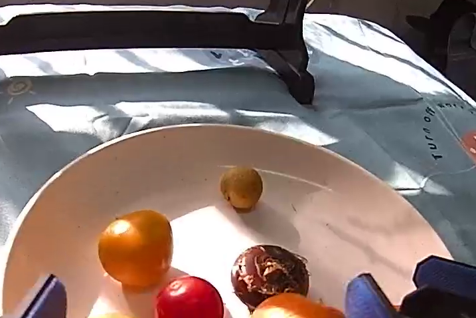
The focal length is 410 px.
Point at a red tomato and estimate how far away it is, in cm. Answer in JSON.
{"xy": [188, 304], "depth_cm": 17.4}
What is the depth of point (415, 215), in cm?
24.8
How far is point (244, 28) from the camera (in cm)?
42.2
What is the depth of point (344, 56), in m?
0.520
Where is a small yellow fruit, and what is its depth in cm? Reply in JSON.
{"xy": [239, 184], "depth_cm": 25.7}
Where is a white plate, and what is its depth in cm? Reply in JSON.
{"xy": [320, 208], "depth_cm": 27.7}
